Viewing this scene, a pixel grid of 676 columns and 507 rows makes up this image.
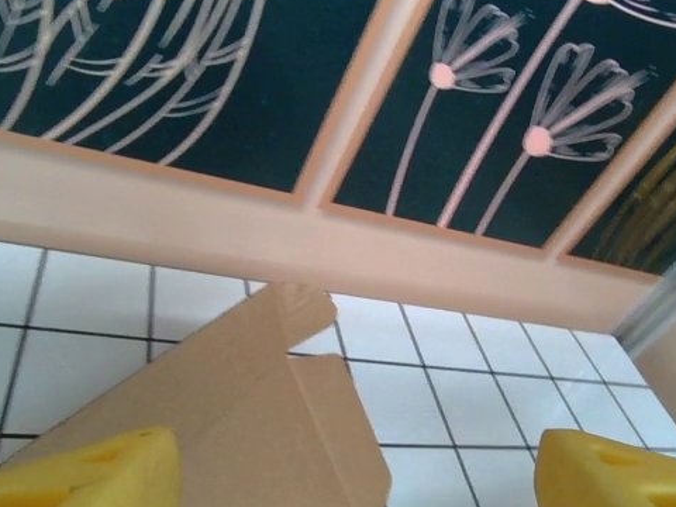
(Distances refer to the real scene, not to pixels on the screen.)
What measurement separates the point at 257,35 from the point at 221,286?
0.853 feet

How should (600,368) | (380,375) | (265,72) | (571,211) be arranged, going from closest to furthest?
(265,72) < (380,375) < (571,211) < (600,368)

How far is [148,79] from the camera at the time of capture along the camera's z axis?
463mm

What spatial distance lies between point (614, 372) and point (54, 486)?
33.32 inches

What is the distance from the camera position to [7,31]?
0.416m

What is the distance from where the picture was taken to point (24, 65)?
43.5 centimetres

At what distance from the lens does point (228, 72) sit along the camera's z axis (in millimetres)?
474

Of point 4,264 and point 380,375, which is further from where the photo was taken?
point 380,375

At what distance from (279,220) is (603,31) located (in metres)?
0.368

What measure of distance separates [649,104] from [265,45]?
42.2cm

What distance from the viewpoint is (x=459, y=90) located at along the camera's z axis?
0.533 metres

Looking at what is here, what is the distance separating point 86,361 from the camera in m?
0.466

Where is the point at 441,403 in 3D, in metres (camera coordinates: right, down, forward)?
(0.112, 0.161, 0.597)

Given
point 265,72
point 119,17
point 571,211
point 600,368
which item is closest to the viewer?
point 119,17

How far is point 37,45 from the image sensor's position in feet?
1.402

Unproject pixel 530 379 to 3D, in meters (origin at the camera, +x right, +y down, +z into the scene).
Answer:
(0.241, 0.158, 0.692)

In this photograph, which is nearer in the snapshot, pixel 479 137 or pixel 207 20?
pixel 207 20

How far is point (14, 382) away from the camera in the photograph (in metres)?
0.427

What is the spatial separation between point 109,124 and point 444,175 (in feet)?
1.099

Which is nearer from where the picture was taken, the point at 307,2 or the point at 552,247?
the point at 307,2

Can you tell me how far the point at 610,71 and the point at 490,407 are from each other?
0.380 metres

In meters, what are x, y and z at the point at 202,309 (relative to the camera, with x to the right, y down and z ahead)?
(-0.136, 0.056, 0.560)

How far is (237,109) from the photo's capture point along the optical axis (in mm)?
498
